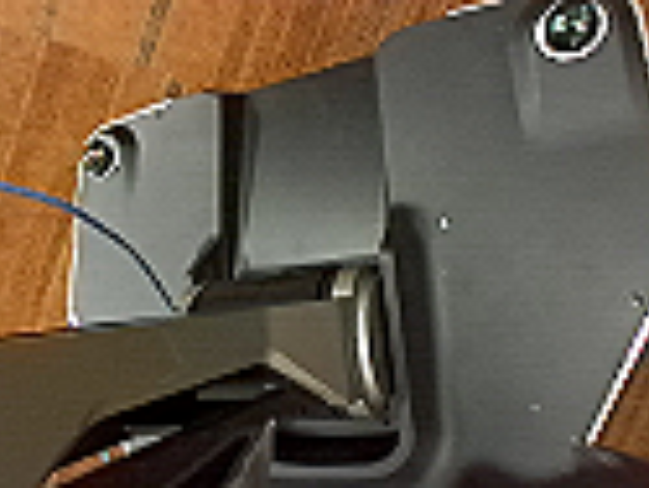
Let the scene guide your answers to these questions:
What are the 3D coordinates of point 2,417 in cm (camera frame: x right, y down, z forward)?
(-9.4, 5.1, 14.1)

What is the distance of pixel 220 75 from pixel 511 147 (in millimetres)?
624

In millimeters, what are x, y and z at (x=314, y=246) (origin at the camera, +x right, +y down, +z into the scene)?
(-10, 3, 490)

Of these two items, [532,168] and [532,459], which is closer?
[532,459]

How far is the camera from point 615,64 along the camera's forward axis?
14.99 inches

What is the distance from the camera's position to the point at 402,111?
44.9 cm

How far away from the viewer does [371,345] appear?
346 millimetres

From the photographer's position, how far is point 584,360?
35.5 centimetres

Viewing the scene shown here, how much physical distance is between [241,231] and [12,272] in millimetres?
836

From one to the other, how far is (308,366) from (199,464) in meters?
0.208

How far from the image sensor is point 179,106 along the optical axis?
56.8cm

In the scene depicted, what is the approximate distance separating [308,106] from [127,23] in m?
0.646

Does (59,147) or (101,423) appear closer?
(101,423)

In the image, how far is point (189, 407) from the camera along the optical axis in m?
0.264

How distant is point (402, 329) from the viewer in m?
0.405

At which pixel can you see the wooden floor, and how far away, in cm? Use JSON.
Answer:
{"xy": [2, 116], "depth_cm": 110.5}

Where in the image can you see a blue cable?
[28, 194]

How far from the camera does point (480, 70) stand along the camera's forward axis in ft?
1.400

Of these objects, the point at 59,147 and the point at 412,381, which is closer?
the point at 412,381
